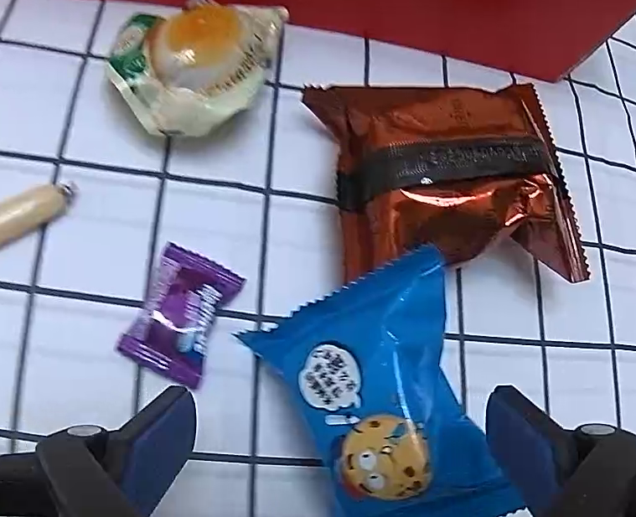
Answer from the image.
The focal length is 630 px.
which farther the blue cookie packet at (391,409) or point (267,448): point (267,448)
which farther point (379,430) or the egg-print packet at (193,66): egg-print packet at (193,66)
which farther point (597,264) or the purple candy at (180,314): point (597,264)
